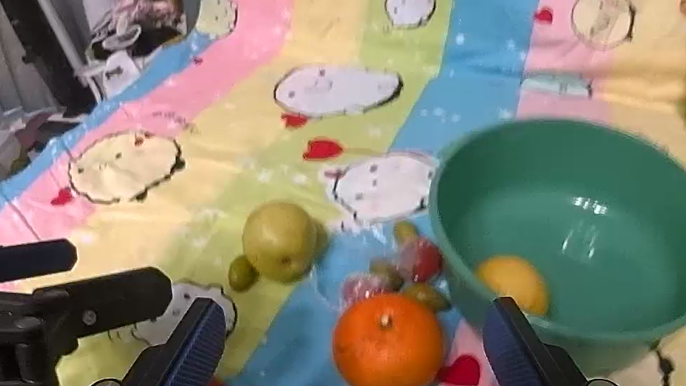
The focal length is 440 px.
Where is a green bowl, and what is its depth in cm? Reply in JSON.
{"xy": [606, 178], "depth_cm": 32.0}
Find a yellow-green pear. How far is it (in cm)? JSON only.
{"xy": [281, 240], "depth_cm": 29.7}
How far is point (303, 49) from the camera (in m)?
0.650
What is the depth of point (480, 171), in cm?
32.9
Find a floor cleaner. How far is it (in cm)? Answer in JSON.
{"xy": [27, 16], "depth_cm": 101.3}
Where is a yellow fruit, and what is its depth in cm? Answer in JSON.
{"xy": [514, 284], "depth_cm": 24.2}
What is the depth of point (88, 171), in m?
0.435
